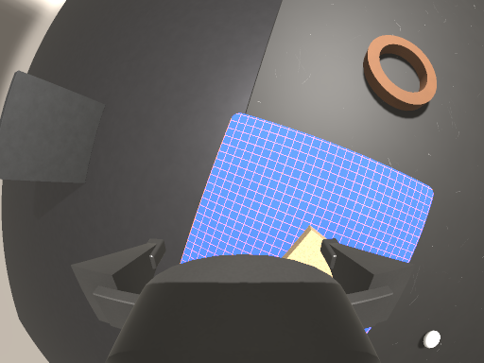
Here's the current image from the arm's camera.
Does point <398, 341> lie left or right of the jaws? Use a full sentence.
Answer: To bring the tool in line with point <398, 341>, nudge it right.
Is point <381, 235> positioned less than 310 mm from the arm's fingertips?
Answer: yes
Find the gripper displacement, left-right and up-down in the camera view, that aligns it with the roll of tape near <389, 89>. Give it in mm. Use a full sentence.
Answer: Depth aside, aligning with the roll of tape near <389, 89> needs a move of 179 mm right and 126 mm up.
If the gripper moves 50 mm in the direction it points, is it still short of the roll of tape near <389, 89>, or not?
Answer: yes
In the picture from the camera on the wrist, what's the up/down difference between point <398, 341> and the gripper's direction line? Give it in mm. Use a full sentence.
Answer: The gripper's vertical error to point <398, 341>, expressed in its own frame, is 216 mm down.
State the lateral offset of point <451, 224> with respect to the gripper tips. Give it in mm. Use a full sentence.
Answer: The arm's lateral step to align the jaws with point <451, 224> is 289 mm right.
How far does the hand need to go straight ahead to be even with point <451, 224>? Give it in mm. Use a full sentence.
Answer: The fingertips would come level with point <451, 224> after a forward move of 59 mm.
